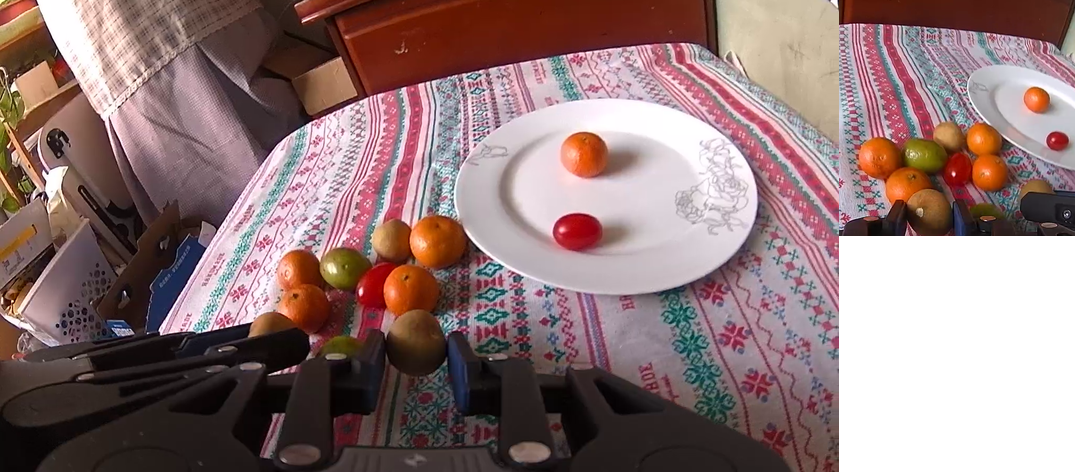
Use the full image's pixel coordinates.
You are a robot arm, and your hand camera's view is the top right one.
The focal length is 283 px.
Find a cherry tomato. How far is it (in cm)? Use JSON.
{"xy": [957, 167], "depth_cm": 21.8}
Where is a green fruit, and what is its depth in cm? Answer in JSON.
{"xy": [925, 154], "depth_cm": 21.4}
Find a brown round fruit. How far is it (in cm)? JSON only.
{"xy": [929, 212], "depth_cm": 14.1}
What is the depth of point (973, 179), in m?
0.219
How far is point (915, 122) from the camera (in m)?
0.269
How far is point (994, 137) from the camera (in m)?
0.243
